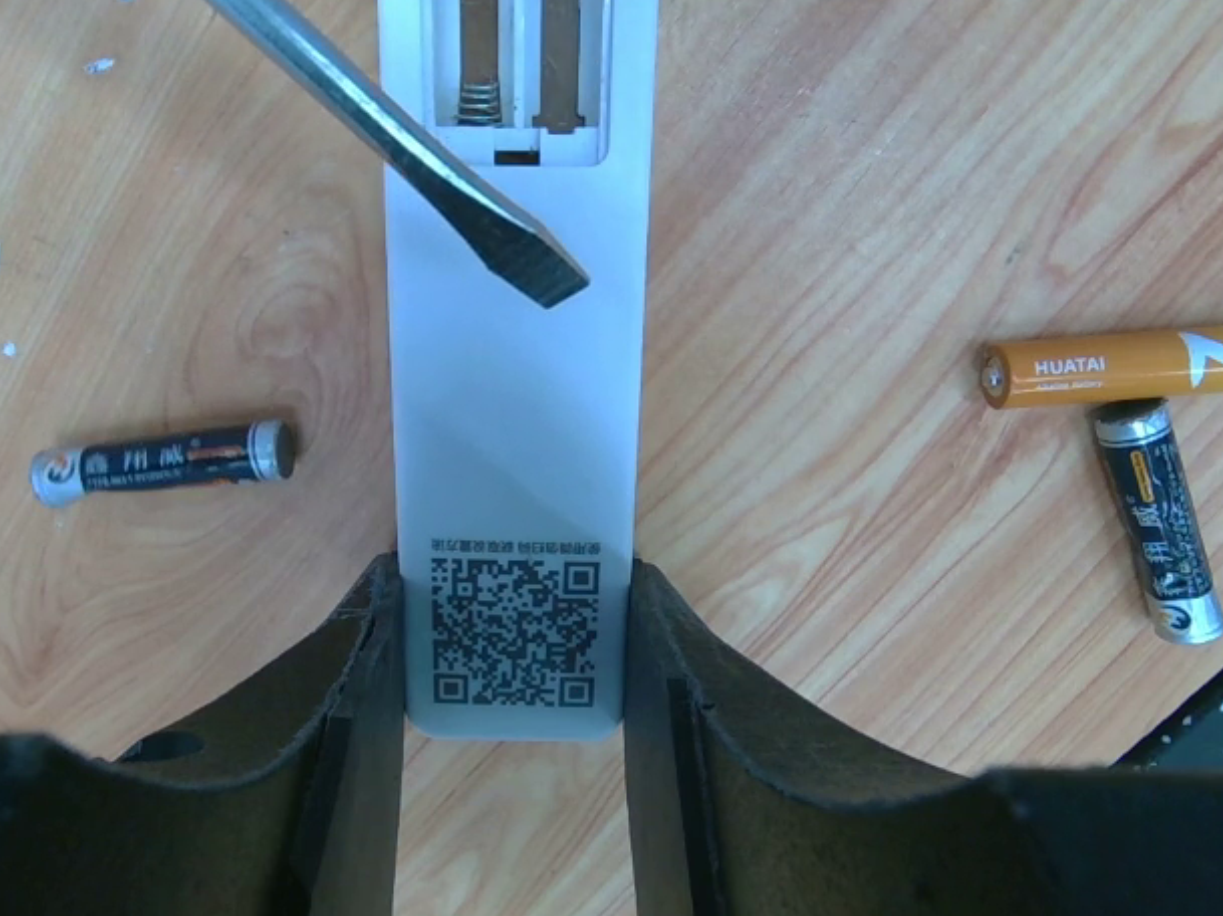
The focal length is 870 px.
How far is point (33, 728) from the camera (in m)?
0.17
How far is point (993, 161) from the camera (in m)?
0.13
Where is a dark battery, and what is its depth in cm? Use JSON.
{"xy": [161, 463], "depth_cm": 14.3}
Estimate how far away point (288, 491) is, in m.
0.15
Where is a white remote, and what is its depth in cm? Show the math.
Position in the image: (517, 388)
Opposite edges: (390, 363), (641, 363)
Apparent size = 641 - 390 = 251 px
Physical size ~ 3.4 cm
Depth = focal length * physical size / apparent size = 870 * 3.4 / 251 = 11.8 cm
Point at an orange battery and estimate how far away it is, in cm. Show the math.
Position in the image: (1139, 362)
Opposite edges: (1140, 329), (1145, 397)
Apparent size = sqrt((1145 - 1140)**2 + (397 - 329)**2) = 68 px
Physical size ~ 1.0 cm
Depth = focal length * physical size / apparent size = 870 * 1.0 / 68 = 12.8 cm
